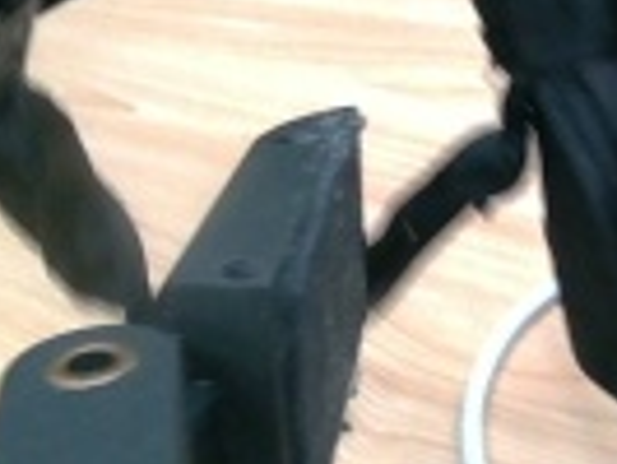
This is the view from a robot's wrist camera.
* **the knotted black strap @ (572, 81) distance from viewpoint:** 10.9 cm
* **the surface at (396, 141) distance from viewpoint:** 38.9 cm
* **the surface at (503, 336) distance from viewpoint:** 28.9 cm
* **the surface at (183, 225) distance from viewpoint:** 37.6 cm
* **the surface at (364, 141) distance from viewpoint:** 39.5 cm
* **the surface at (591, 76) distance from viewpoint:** 10.8 cm
